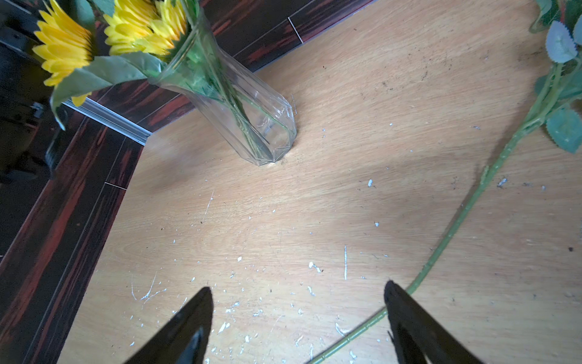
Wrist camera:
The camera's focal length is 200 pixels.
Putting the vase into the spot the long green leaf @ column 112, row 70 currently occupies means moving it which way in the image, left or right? left
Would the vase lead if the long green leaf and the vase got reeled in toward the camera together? no
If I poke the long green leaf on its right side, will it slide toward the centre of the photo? no
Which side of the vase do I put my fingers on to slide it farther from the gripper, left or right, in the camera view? right
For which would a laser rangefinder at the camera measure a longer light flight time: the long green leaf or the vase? the vase
